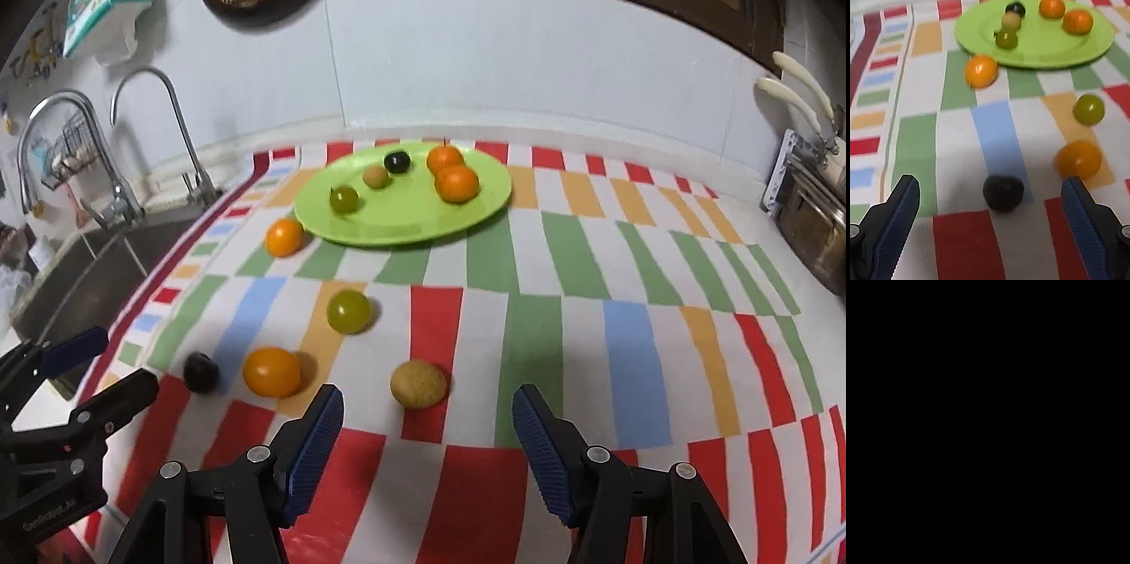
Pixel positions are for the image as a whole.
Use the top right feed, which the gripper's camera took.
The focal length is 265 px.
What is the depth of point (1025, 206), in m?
0.18
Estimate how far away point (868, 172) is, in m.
0.21
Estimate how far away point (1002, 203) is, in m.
0.17
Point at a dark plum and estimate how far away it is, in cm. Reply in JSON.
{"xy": [1002, 192], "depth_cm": 16.8}
